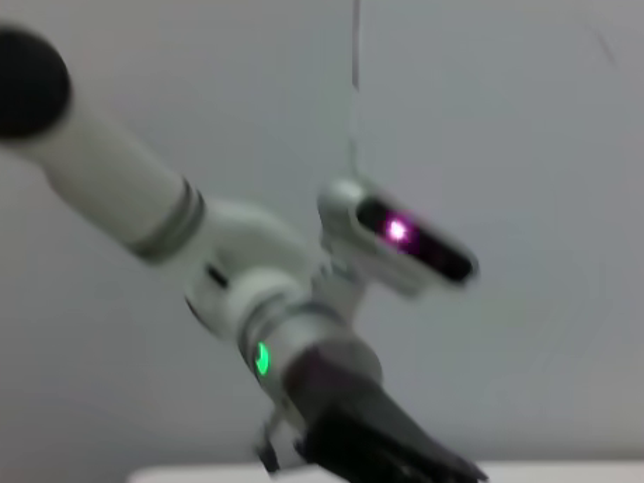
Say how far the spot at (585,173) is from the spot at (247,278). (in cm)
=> 42.5 cm.
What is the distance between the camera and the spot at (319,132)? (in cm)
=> 80.2 cm.
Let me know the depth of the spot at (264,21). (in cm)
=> 79.0 cm.
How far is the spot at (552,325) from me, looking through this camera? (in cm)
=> 83.8 cm.
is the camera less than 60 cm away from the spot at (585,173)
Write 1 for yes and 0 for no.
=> 0
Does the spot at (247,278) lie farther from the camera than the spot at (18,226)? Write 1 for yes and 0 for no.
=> 0
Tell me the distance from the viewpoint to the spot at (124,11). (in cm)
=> 78.5 cm.
